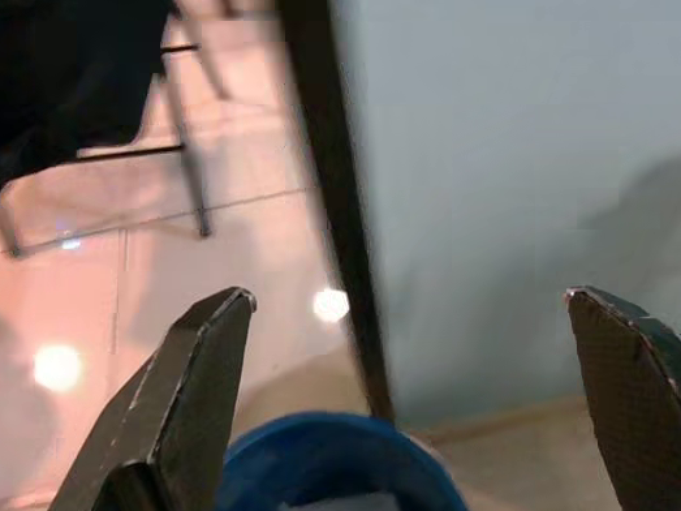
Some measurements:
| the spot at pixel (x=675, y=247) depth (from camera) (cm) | 45.3 |
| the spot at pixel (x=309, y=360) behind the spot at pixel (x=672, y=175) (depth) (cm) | 51.8 |
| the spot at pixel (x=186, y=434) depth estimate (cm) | 7.5 |
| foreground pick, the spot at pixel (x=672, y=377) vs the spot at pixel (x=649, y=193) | spot at pixel (x=672, y=377) |
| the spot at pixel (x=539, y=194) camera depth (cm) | 35.5 |
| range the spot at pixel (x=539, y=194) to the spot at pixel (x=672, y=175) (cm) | 10.4 |
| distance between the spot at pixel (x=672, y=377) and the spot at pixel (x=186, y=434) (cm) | 6.9 |
